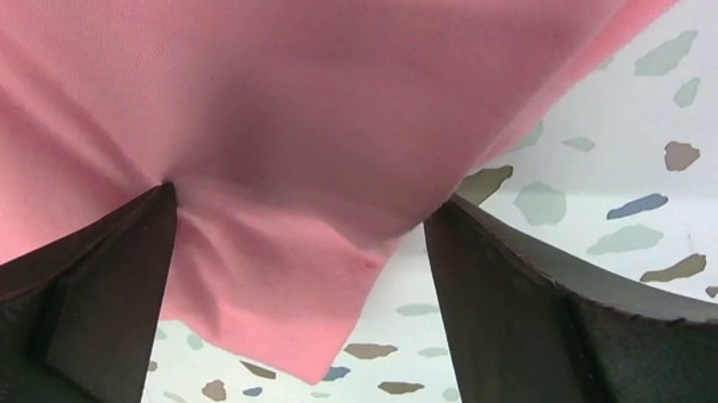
Along the gripper's pointing direction, the cloth at (x=299, y=13) lies ahead of the fingertips by 0.7 cm.
